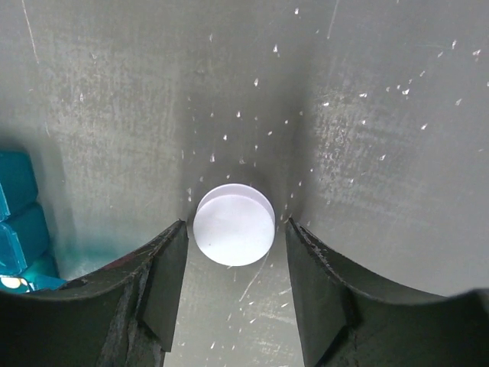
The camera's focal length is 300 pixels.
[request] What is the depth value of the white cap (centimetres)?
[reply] 13.5
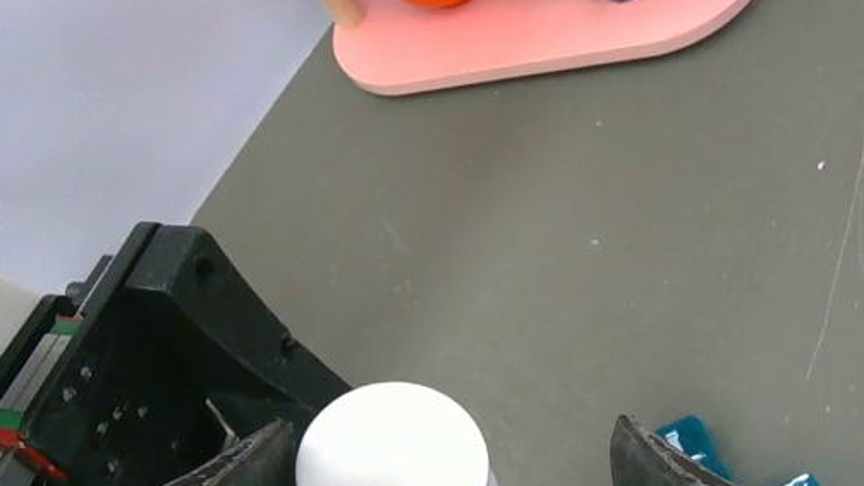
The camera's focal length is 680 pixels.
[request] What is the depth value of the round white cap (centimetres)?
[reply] 13.4
